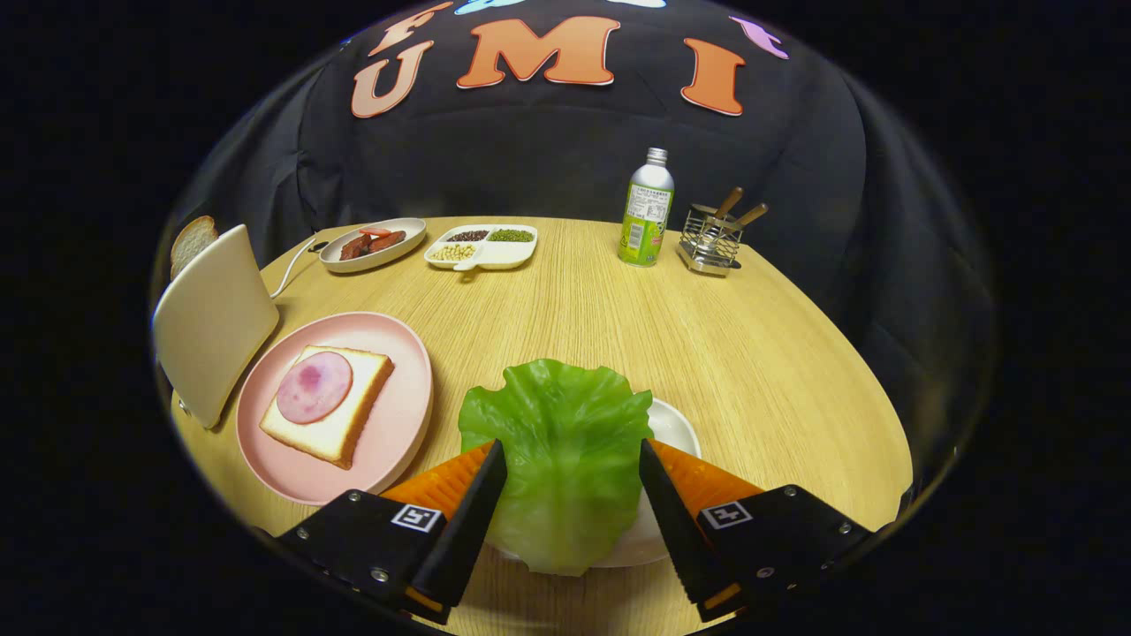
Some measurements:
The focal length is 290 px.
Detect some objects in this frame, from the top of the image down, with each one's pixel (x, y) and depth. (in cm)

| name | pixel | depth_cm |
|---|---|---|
| green bottle | [650, 192] | 33.2 |
| white plate | [414, 227] | 45.5 |
| metal wire basket | [709, 245] | 38.7 |
| white divided dish | [489, 255] | 37.7 |
| pink plate | [393, 433] | 15.4 |

